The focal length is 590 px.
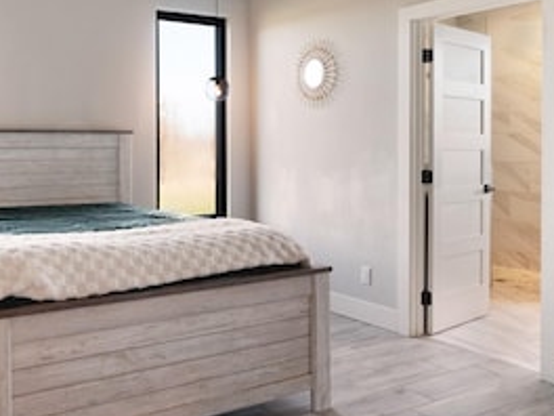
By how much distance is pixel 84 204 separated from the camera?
442 centimetres

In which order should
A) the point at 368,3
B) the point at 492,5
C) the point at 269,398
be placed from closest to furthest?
the point at 269,398
the point at 492,5
the point at 368,3

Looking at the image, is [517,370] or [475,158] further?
[475,158]

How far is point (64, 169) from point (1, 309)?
2.46m

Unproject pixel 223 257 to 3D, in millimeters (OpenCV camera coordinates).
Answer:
(-263, 216, 2726)

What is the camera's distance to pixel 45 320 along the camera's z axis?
2194 mm

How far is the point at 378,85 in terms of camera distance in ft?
14.5

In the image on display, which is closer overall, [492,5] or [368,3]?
[492,5]

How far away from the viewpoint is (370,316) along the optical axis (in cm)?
465

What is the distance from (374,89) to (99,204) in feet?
7.38

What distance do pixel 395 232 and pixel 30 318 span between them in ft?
9.44

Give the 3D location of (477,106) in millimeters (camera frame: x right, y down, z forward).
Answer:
(1447, -791, 4727)

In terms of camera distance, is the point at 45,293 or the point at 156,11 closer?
the point at 45,293

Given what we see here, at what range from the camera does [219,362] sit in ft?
8.98

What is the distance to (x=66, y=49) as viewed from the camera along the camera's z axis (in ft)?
14.4

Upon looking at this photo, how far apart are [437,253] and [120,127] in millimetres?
2587

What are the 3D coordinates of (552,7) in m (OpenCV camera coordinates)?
(1.48, -1.12, 3.49)

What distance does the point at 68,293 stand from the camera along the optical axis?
7.36 ft

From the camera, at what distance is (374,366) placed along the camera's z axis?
378 cm

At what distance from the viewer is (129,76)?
15.6ft

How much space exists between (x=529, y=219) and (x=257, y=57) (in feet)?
10.6

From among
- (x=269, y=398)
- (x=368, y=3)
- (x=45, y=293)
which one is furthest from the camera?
(x=368, y=3)

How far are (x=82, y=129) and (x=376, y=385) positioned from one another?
9.19 ft
